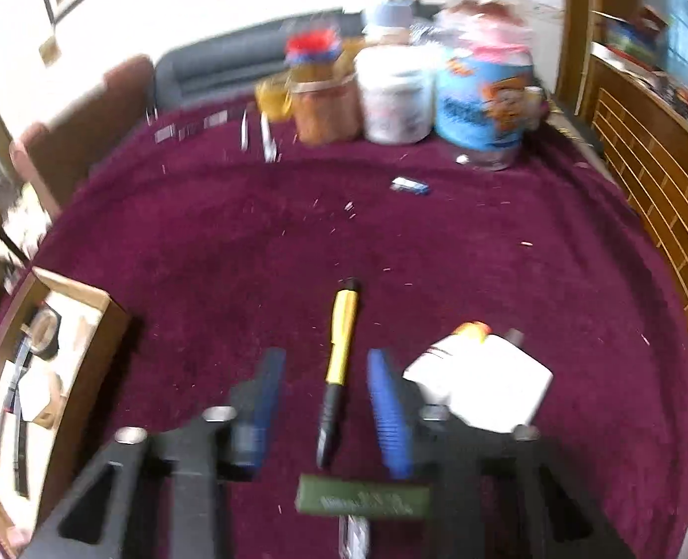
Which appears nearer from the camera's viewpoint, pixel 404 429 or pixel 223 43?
pixel 404 429

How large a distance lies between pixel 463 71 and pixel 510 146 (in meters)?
0.092

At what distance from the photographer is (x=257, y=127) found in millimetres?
396

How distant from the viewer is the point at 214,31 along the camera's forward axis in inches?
43.15

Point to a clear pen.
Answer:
(354, 552)

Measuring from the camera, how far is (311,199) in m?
0.285

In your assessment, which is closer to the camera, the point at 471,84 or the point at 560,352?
the point at 560,352

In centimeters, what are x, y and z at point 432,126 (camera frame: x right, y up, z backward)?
(10.9, 18.2, -32.5)

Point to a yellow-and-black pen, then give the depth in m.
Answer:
(340, 368), 0.183 m

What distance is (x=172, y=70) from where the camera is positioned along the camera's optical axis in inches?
42.32

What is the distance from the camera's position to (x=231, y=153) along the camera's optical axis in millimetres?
361

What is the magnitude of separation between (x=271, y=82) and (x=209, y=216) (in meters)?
0.283

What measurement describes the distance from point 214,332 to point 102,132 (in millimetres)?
1490

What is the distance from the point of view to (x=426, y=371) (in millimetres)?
158

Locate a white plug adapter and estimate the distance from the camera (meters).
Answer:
(491, 388), 0.144 meters

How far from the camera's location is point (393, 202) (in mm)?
271

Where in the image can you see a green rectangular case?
(362,497)

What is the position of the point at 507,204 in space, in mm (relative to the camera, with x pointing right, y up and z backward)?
(157, 70, -257)

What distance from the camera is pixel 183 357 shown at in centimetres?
20.1

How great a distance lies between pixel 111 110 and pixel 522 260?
1695 mm

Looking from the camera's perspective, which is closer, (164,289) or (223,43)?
(164,289)
